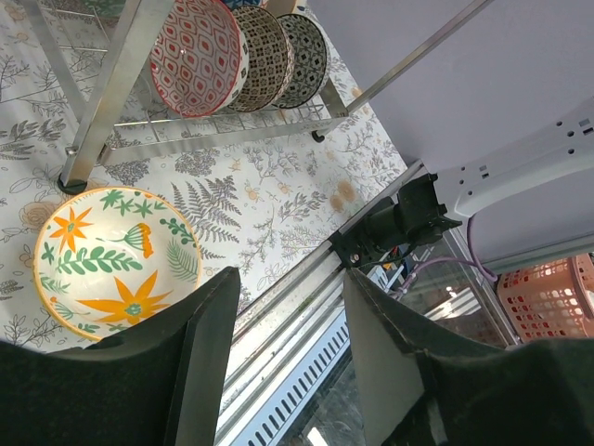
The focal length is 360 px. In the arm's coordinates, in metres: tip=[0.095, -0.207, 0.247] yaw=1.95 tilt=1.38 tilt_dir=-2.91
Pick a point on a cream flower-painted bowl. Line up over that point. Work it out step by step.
Cream flower-painted bowl: pixel (116, 259)
Going straight down, the gripper lands at: (125, 342)
Offset right in the picture ≈ -0.027 m
Offset up in the picture ≈ 0.066 m
Picture right, in the arm's axes = (cos(yaw), sin(yaw)) = (cos(1.95), sin(1.95)) = (-0.370, 0.929)
Picture up, in the arm's axes = (-sin(yaw), cos(yaw)) = (-0.929, -0.370)
Move = offset right × picture right + offset up × picture up = -0.027 × (-0.370, 0.929) + 0.066 × (-0.929, -0.370) = (-0.051, -0.050) m
Goal = tip + move = (0.095, -0.207) + (-0.051, -0.050) = (0.044, -0.257) m
Length of the move = √((-0.051)² + (-0.050)²) = 0.071 m
Lined up before moving (within 0.02 m)? 0.071 ≥ 0.02, so no
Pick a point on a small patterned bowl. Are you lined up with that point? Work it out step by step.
Small patterned bowl: pixel (269, 46)
Going straight down, the gripper lands at: (125, 342)
Offset right in the picture ≈ 0.057 m
Offset up in the picture ≈ 0.307 m
Picture right, in the arm's axes = (cos(yaw), sin(yaw)) = (cos(1.95), sin(1.95)) = (-0.370, 0.929)
Picture up, in the arm's axes = (-sin(yaw), cos(yaw)) = (-0.929, -0.370)
Move = offset right × picture right + offset up × picture up = 0.057 × (-0.370, 0.929) + 0.307 × (-0.929, -0.370) = (-0.306, -0.061) m
Goal = tip + move = (0.095, -0.207) + (-0.306, -0.061) = (-0.211, -0.268) m
Length of the move = √((-0.306)² + (-0.061)²) = 0.312 m
Lined up (within 0.02 m)? 0.312 ≥ 0.02, so no
